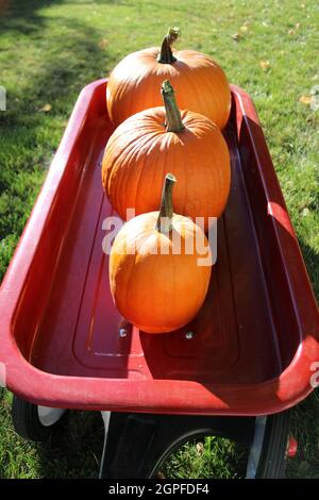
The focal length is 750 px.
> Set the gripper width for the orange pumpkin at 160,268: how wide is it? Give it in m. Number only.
0.163
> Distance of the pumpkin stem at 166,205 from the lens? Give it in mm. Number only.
1196
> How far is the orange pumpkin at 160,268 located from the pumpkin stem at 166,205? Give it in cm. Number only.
10.1
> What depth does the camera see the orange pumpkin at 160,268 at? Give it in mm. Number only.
1201
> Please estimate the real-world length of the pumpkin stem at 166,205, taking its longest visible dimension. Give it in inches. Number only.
3.8
